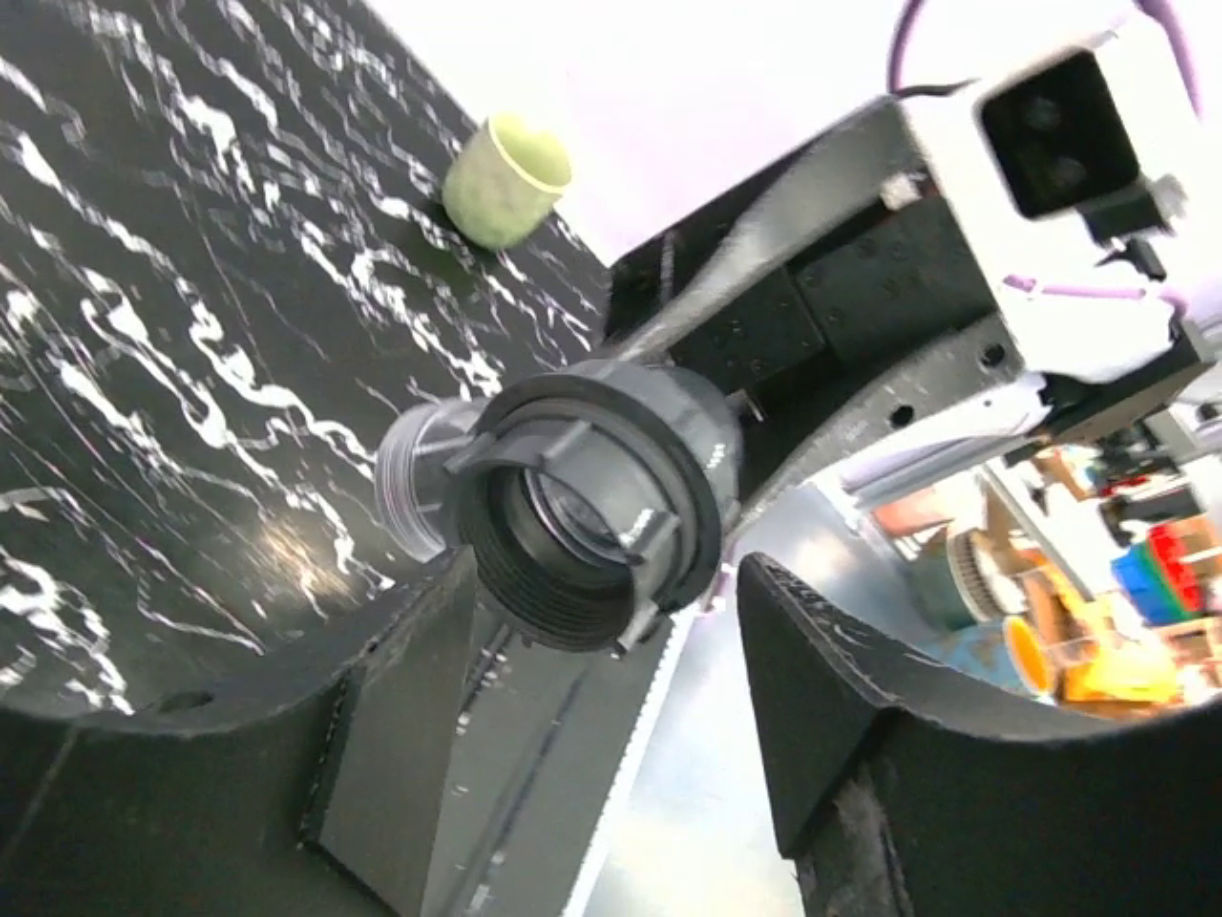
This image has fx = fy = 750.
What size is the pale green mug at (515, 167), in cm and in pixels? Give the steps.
Physical span ≈ 11.3 cm
Edges: (466, 235), (543, 130)
Span in the image = √((543 − 466)² + (235 − 130)²) = 130 px
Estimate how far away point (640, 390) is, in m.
0.167
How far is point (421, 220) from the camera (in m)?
0.614
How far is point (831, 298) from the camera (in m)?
0.241
